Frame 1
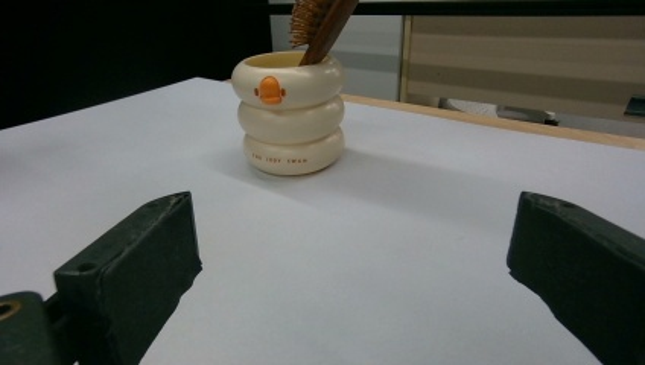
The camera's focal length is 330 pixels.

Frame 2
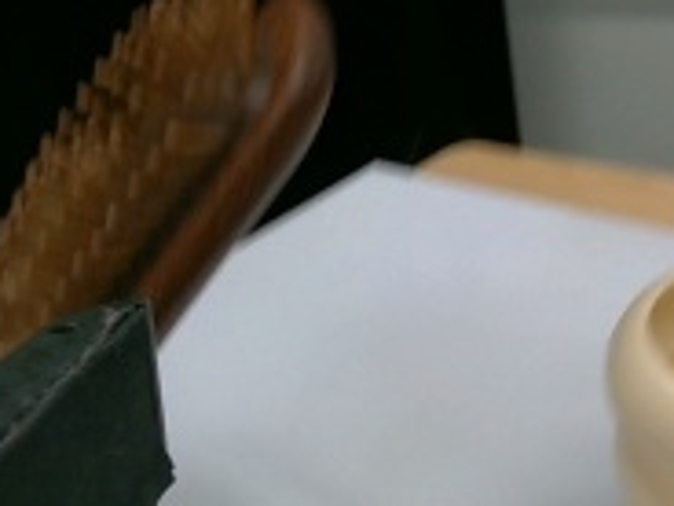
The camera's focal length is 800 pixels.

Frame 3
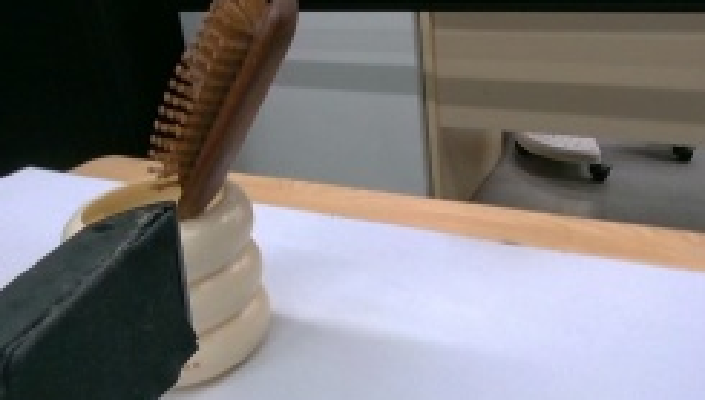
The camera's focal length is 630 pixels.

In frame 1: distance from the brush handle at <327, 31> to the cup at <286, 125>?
8.2 centimeters
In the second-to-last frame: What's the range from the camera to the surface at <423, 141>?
158.8 centimeters
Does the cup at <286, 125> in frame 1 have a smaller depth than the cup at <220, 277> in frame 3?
yes
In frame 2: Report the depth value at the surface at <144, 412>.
9.1 centimeters
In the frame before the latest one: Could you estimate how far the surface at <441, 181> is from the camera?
59.1 centimeters
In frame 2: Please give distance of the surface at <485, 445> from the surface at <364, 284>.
17.2 centimeters
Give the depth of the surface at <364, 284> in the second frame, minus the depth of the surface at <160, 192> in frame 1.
19.2 centimeters
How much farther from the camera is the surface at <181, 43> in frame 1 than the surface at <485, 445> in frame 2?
114.7 centimeters
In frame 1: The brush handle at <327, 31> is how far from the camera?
25.9 centimeters
